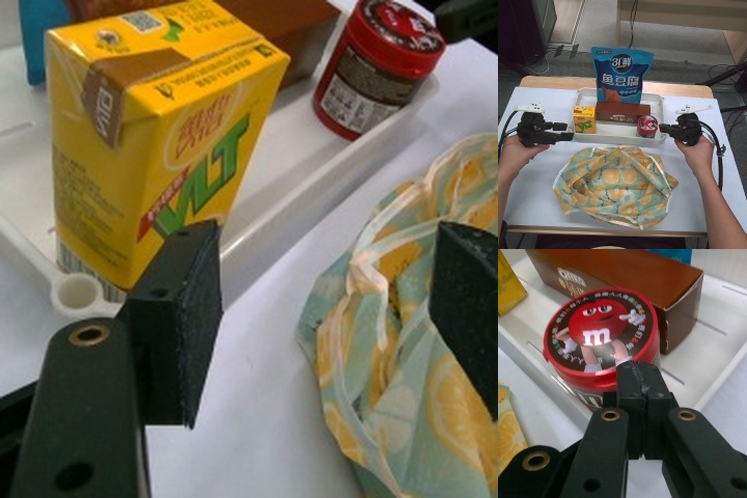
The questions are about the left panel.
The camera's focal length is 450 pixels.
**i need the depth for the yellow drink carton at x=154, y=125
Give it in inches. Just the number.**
4.7

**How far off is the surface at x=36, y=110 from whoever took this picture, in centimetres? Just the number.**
25.3

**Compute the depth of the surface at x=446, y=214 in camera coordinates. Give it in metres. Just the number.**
0.236

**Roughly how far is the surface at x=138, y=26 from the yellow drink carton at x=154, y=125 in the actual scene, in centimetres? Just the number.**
3.7

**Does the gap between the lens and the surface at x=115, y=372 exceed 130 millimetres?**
nope

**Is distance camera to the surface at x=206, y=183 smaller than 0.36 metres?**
yep

